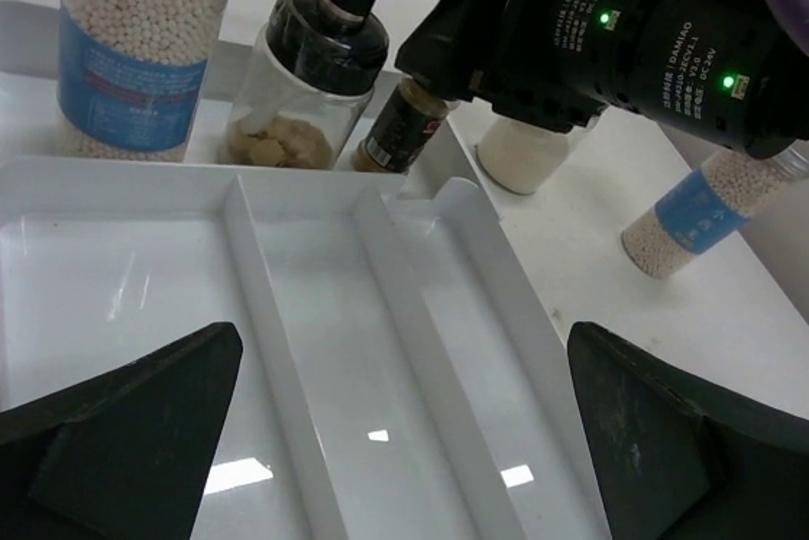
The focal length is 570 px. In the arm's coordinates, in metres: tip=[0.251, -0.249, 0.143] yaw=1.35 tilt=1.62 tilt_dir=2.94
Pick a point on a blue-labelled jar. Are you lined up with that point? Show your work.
Blue-labelled jar: pixel (734, 186)
Spot straight below the gripper: (258, 497)
Offset right in the image ≈ 0.284 m
Offset up in the image ≈ 0.245 m
Image right, in the arm's axes = (cos(yaw), sin(yaw)) = (cos(1.35), sin(1.35)) = (0.219, 0.976)
Image up, in the arm's axes = (-sin(yaw), cos(yaw)) = (-0.976, 0.219)
Move = offset right · image right + offset up · image up = 0.284 · (0.219, 0.976) + 0.245 · (-0.976, 0.219) = (-0.177, 0.331) m
New position = tip + move = (0.251, -0.249) + (-0.177, 0.331) = (0.074, 0.082) m
Length of the move = √((-0.177)² + 0.331²) = 0.375 m
Lined up (within 0.02 m)? 0.375 ≥ 0.02, so no
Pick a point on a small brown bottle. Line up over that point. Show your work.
Small brown bottle: pixel (411, 116)
Spot straight below the gripper: (258, 497)
Offset right in the image ≈ 0.031 m
Offset up in the image ≈ 0.208 m
Image right, in the arm's axes = (cos(yaw), sin(yaw)) = (cos(1.35), sin(1.35)) = (0.219, 0.976)
Image up, in the arm's axes = (-sin(yaw), cos(yaw)) = (-0.976, 0.219)
Move = offset right · image right + offset up · image up = 0.031 · (0.219, 0.976) + 0.208 · (-0.976, 0.219) = (-0.196, 0.076) m
New position = tip + move = (0.251, -0.249) + (-0.196, 0.076) = (0.055, -0.173) m
Length of the move = √((-0.196)² + 0.076²) = 0.210 m
Lined up to begin with (within 0.02 m)? 0.210 ≥ 0.02, so no
